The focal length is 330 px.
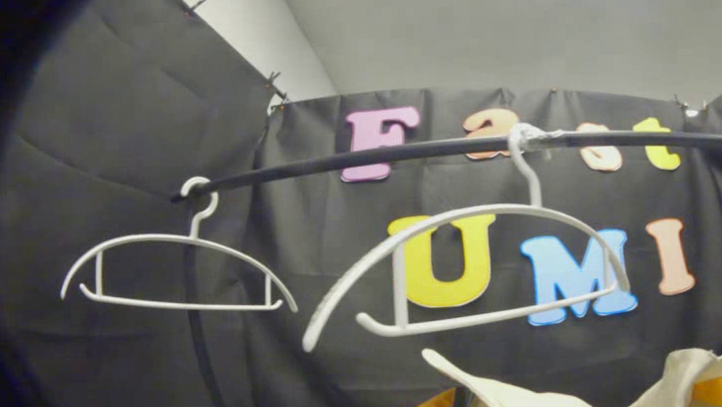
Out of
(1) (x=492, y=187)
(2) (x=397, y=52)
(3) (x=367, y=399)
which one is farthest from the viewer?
(2) (x=397, y=52)

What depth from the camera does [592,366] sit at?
621 millimetres

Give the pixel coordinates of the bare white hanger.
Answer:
(470, 262)

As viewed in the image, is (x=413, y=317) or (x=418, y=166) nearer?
(x=413, y=317)

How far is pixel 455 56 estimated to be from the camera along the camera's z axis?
2.079 meters

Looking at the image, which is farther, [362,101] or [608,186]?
[362,101]

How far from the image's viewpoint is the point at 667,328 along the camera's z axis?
0.553m

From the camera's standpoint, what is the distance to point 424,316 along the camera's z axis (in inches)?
34.24

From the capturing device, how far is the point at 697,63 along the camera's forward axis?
1.152 metres

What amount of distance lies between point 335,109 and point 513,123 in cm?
71.7

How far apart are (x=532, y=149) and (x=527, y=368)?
771mm

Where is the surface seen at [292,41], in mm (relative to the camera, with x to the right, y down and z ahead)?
(-542, -1180, 1832)

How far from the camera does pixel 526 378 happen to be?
26.73 inches

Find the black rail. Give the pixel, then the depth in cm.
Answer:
[469, 147], 30.0 cm

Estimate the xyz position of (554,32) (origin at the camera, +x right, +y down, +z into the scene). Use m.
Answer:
(1.194, -1.416, 1.625)

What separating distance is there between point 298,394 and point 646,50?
3005mm

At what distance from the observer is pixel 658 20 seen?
1.082m

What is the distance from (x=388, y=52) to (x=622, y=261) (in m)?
2.172

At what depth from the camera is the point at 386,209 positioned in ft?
3.424
